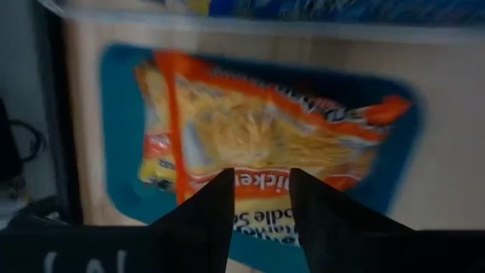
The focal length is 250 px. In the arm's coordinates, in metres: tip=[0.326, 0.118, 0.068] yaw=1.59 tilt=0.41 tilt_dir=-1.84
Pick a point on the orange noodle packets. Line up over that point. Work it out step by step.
Orange noodle packets: at (258, 129)
Where the gripper would land: (274, 172)
Offset right in the image ≈ -0.008 m
Offset up in the image ≈ 0.022 m
Image right, in the arm's axes = (cos(yaw), sin(yaw)) = (cos(1.59), sin(1.59)) = (-0.019, 1.000)
Image up, in the arm's axes = (-sin(yaw), cos(yaw)) = (-1.000, -0.019)
Move = offset right × image right + offset up × image up = -0.008 × (-0.019, 1.000) + 0.022 × (-1.000, -0.019) = (-0.022, -0.008) m
New position = tip + move = (0.326, 0.118) + (-0.022, -0.008) = (0.304, 0.110) m
Length of the move = √((-0.022)² + (-0.008)²) = 0.023 m
Lined up already (within 0.02 m)? 0.023 ≥ 0.02, so no
